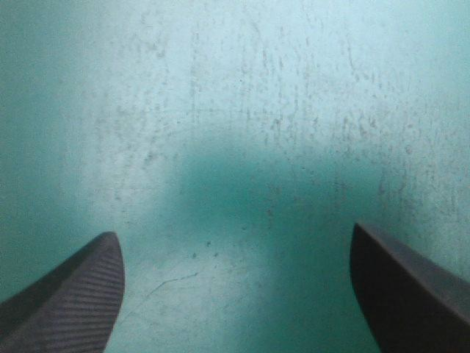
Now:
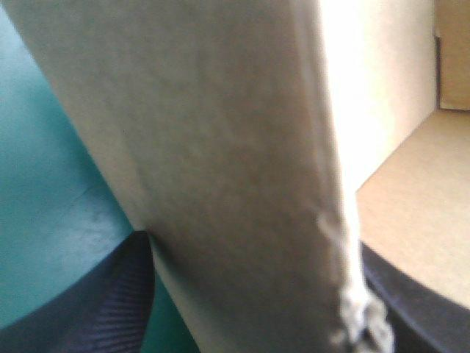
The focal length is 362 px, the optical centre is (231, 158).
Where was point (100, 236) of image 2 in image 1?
[161, 330]
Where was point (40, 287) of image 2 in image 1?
out of view
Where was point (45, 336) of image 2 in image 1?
on the gripper
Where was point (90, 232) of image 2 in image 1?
[154, 326]
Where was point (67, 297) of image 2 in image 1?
on the gripper
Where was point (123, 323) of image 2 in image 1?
on the gripper
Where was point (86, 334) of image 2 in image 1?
on the gripper
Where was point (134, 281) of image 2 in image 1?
on the gripper
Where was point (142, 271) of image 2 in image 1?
on the gripper
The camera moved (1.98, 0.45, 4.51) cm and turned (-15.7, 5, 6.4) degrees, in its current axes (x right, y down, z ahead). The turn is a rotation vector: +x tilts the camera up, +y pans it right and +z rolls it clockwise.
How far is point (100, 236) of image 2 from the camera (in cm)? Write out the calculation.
In image 1: (161, 330)
Lens distortion: small
Corrected for the turn = (161, 330) rotated by (15.7, -5, -6.4) degrees = (148, 230)
Shift in x = 148 - 100 = 48 px
Pixels from centre = 148 - 231 = -83 px
Depth = (focal length * move right - pixels from centre * move ahead) / shift = (362 * 1.98 - (-83) * 4.51) / 48 = (716.76 - (-374.33)) / 48 = 1091.09 / 48 = 22.7 cm
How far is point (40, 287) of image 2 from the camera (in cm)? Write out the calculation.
In image 1: out of view, so can't triangulate
Depth by eye ≈ 21.2 cm
